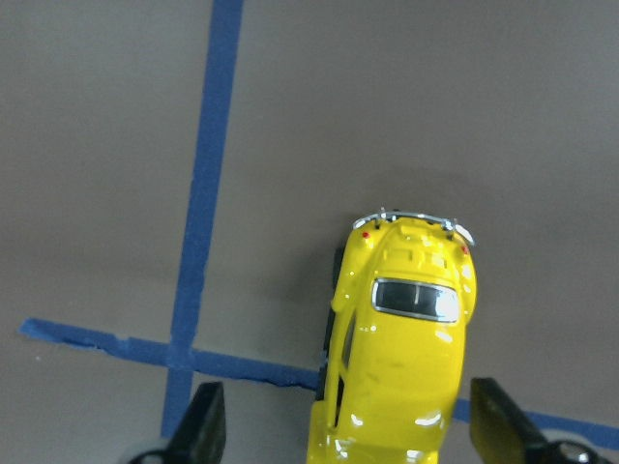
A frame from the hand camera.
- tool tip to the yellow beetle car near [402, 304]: 1.8in
